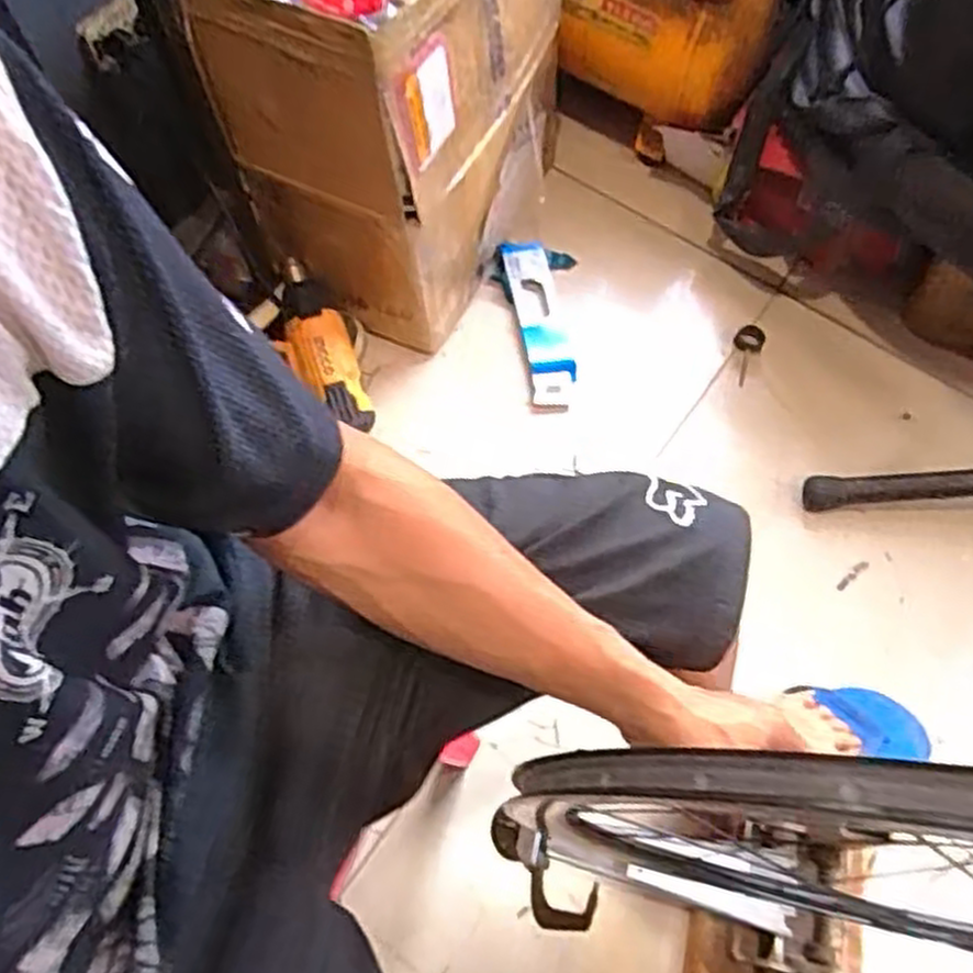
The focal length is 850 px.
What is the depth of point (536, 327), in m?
1.256
